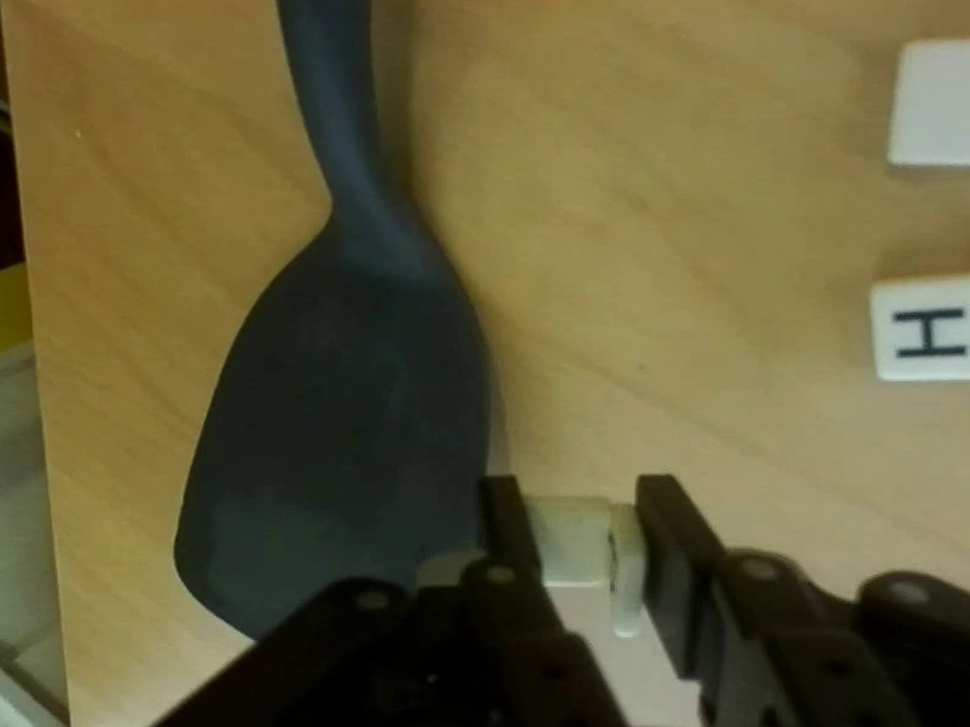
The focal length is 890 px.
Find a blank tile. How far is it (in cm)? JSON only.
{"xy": [966, 103], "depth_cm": 14.1}
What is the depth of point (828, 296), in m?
0.168
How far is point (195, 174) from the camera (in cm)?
24.7
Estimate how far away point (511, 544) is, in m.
0.137
